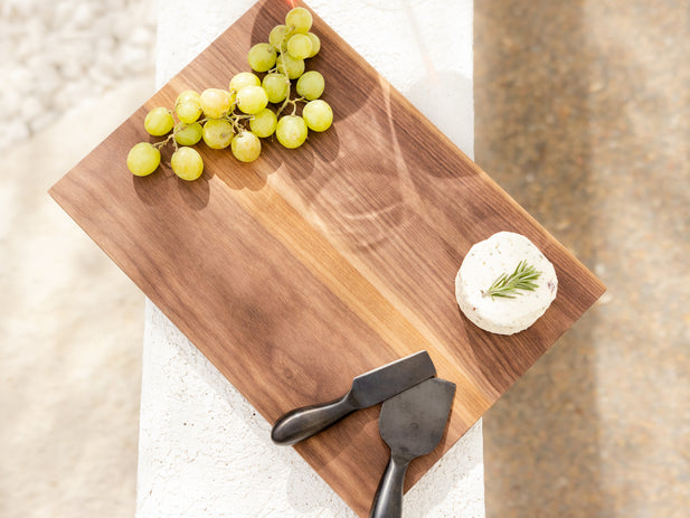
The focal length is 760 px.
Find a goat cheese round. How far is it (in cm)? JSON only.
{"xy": [497, 266], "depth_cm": 54.9}
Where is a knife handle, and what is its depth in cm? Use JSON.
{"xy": [310, 420], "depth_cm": 54.2}
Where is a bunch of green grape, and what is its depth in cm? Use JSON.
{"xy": [243, 105], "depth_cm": 54.5}
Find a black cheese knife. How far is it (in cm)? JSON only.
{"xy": [355, 397], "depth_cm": 54.7}
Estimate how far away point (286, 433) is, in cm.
54.0
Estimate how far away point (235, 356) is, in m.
0.567
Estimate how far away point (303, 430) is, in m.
0.542
